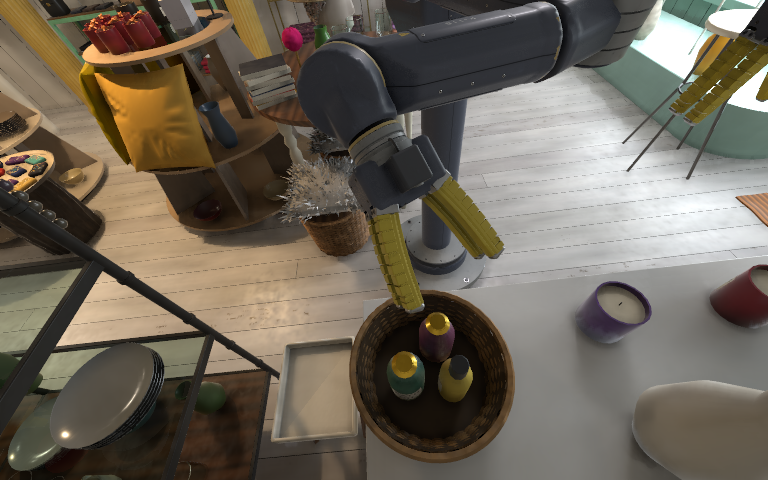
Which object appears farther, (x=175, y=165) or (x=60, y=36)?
(x=60, y=36)

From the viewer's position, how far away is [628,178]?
1843 mm

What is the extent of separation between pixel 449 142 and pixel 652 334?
29.15 inches

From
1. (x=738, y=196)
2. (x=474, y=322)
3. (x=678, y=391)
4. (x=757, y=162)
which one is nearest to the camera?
(x=678, y=391)

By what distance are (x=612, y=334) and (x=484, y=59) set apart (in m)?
0.487

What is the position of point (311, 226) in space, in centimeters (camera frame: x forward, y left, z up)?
(147.9, 36.7, 6.8)

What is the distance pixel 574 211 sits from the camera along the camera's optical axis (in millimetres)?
1728

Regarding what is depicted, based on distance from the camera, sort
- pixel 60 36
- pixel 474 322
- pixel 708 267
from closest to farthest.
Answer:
pixel 474 322
pixel 708 267
pixel 60 36

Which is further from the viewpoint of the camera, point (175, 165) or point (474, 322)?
point (175, 165)

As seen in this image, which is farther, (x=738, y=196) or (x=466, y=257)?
(x=738, y=196)

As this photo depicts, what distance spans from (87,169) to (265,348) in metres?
2.450

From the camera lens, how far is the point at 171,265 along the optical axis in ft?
5.903

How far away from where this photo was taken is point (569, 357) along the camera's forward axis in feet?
1.707

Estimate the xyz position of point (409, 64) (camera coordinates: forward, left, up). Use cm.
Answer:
(28.6, -2.5, 17.2)

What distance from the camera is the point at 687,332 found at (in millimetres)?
525

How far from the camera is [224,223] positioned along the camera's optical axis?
187.9 centimetres

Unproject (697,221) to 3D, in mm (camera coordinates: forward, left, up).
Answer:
(1597, -1713, 101)

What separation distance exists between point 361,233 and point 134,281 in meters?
1.118

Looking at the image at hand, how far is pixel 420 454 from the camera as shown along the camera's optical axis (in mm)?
394

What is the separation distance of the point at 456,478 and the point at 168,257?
204.7 cm

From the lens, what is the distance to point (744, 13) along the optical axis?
1.379 meters

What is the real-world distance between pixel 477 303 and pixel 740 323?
1.458ft

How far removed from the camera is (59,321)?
45.2 centimetres
